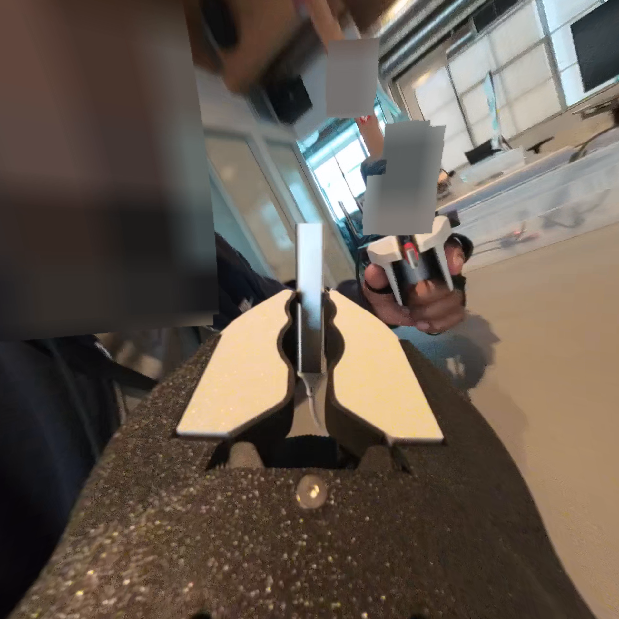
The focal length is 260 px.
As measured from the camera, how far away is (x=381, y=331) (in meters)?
0.100

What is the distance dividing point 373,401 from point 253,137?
3835 millimetres

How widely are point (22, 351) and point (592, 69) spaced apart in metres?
6.527

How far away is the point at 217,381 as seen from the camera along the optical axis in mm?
77

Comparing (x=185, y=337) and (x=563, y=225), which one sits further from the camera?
(x=563, y=225)

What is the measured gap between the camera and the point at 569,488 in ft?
0.446

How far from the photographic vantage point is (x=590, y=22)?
11.917ft

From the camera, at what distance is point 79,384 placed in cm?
21.9

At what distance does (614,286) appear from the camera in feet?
0.822

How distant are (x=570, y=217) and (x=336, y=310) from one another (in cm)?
46.0

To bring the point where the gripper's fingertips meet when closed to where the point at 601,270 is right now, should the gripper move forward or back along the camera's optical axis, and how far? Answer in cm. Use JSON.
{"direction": "forward", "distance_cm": 13.7}

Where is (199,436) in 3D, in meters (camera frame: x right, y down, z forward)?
(-0.027, 0.031, 0.063)

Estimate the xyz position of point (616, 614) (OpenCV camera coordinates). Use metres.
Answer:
(0.116, 0.115, 0.098)

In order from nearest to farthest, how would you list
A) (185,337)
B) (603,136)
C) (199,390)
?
1. (199,390)
2. (185,337)
3. (603,136)

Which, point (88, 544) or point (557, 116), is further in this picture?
point (557, 116)

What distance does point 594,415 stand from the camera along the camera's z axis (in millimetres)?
161

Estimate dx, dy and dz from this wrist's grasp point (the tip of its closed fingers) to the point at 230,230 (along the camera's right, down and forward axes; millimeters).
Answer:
(-821, -815, 2547)

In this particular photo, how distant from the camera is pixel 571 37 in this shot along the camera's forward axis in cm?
420.1

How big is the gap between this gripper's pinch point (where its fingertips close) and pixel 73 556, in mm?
119

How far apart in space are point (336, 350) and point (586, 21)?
6.662 meters

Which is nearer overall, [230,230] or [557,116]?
[230,230]

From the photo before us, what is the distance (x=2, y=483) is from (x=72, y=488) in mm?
41

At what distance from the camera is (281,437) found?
76mm

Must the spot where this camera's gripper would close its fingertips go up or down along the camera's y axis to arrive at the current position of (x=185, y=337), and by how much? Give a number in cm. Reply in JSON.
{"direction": "down", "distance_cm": 4.2}

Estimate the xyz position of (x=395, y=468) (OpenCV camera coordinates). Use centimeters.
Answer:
(2.1, 3.8, 6.3)

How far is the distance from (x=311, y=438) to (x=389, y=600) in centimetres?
21.1

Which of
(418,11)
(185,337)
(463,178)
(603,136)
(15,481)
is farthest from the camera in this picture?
(418,11)
